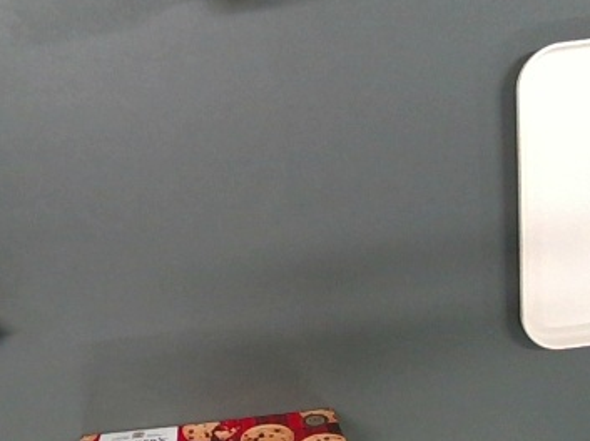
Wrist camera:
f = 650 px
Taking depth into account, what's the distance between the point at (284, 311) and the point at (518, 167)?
234 mm.
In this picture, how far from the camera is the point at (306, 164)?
557 mm.
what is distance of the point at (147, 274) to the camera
554 mm.
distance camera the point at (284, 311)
578 mm.
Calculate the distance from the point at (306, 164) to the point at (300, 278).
99 mm.
